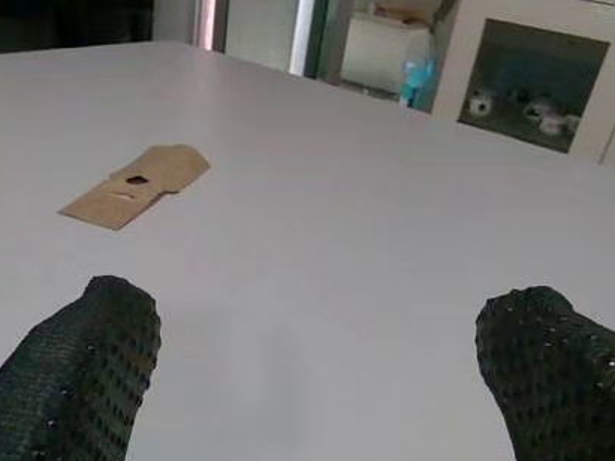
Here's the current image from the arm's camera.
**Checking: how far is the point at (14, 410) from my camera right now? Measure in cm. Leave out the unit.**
6.1

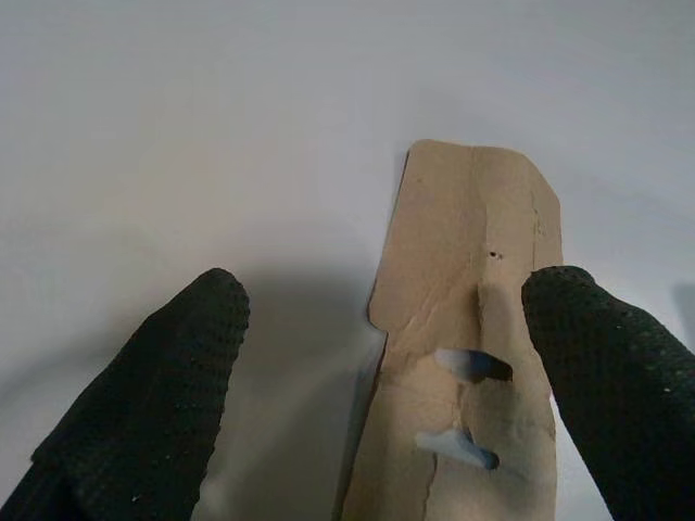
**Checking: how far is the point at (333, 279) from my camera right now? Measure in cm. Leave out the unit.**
13.3

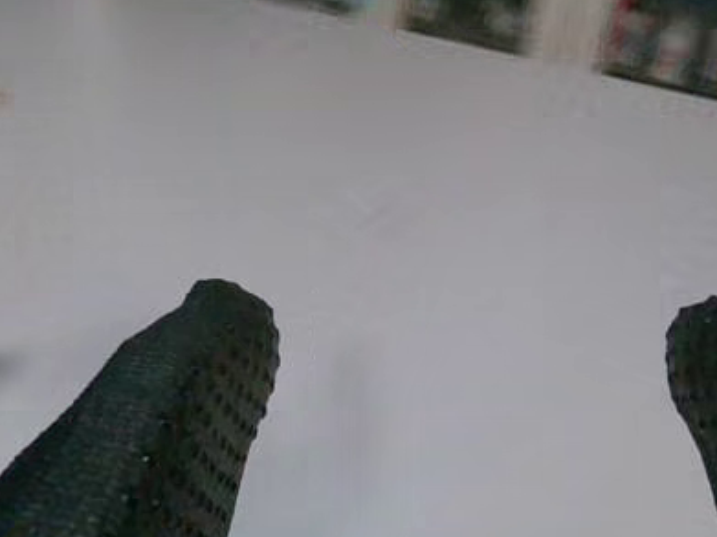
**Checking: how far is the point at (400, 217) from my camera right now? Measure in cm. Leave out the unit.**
38.0

